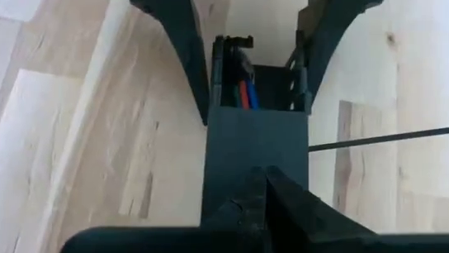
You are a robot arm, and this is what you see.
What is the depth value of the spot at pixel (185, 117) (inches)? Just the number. 7.5
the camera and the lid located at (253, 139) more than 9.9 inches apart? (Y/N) N
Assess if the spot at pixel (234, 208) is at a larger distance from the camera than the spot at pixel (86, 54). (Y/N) N
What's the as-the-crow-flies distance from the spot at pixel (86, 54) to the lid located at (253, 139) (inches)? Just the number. 5.9
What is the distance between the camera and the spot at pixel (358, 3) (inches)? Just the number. 5.5
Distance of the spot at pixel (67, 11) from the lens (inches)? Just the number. 8.0
